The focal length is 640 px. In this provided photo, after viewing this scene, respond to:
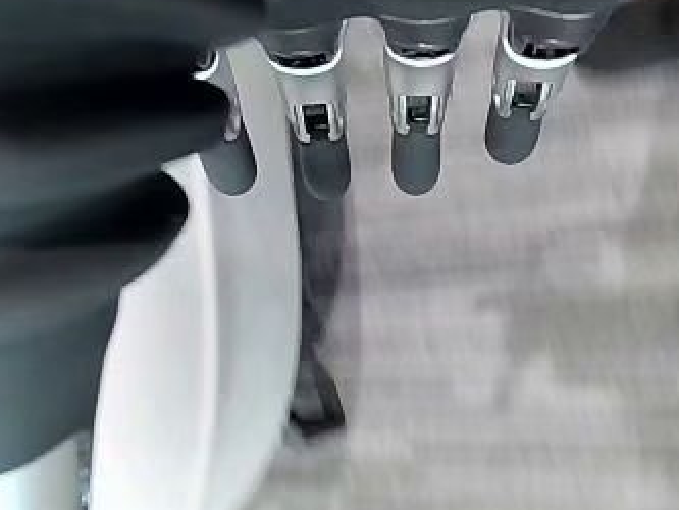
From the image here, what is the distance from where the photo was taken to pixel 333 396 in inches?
30.18

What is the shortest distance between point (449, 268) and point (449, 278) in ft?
0.037

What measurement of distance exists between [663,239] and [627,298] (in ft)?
0.224

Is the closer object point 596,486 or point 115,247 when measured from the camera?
point 115,247

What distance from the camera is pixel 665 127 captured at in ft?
1.888

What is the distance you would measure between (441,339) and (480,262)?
0.327 ft

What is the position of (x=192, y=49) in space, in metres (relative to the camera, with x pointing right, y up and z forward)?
(-0.014, 0.020, 0.064)

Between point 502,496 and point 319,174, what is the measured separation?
613 mm

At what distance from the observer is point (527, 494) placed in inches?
27.93

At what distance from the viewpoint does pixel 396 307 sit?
71.3 centimetres

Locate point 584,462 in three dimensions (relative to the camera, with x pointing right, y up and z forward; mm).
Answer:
(261, -220, 678)

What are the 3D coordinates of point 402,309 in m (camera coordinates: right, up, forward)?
(0.071, -0.060, 0.710)

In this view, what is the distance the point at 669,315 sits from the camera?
61.4 centimetres

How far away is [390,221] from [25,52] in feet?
2.105

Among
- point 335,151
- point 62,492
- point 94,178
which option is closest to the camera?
point 94,178

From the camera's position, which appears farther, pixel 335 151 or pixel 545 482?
pixel 545 482

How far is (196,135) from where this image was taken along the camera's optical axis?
0.068m

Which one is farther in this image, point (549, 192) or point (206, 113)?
point (549, 192)

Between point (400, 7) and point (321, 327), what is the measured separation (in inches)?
26.43

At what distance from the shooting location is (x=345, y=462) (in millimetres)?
782

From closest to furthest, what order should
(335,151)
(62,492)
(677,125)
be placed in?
1. (62,492)
2. (335,151)
3. (677,125)

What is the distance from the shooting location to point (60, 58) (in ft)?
0.177

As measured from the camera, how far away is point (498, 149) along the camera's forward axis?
18.3cm
